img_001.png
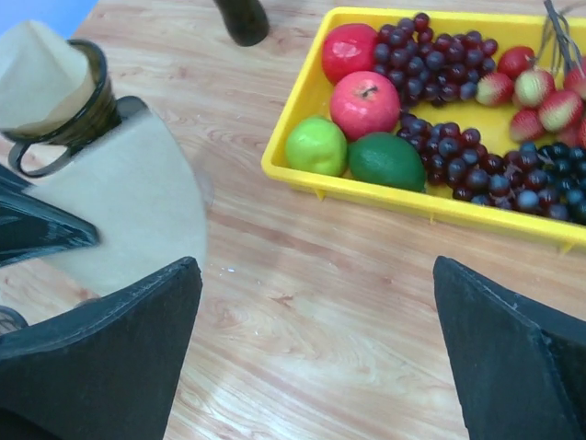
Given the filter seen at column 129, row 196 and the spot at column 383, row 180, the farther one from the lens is the spot at column 383, row 180.
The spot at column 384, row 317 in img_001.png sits 0.389 m from the camera.
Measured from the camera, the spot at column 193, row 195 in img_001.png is 0.209 m away.
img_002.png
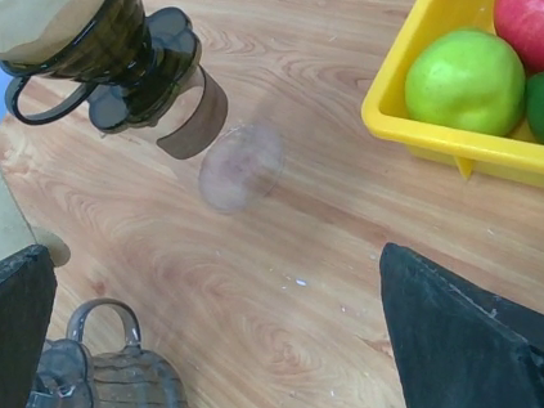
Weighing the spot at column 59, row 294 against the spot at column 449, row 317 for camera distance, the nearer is the spot at column 449, row 317.
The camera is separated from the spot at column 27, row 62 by 0.292 m.
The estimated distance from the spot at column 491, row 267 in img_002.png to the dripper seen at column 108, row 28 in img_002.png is 0.262 m.
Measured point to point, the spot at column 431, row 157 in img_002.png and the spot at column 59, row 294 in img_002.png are 0.354 m apart.
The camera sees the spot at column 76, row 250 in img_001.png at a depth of 0.223 m.
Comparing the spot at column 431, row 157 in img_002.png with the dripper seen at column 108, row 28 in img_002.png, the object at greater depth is the spot at column 431, row 157 in img_002.png.
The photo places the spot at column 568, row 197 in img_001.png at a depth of 0.348 m.
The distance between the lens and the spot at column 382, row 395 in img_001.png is 0.363 m.
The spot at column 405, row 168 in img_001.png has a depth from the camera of 0.381 m.
